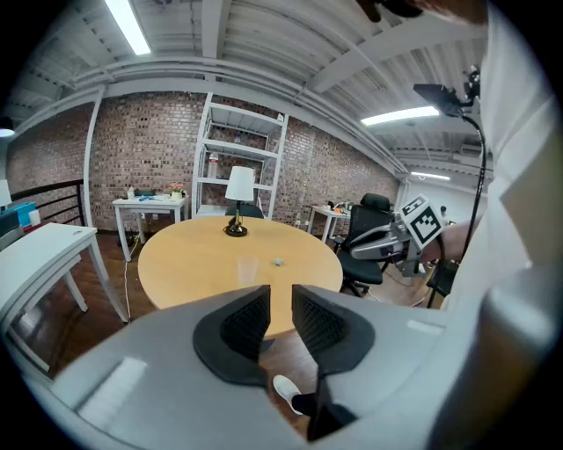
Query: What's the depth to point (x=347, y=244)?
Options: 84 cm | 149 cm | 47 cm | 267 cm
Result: 149 cm
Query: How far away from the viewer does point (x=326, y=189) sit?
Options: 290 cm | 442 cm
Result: 290 cm
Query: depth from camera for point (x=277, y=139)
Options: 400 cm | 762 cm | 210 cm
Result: 210 cm
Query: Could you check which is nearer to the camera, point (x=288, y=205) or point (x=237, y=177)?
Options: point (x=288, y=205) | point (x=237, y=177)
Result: point (x=237, y=177)
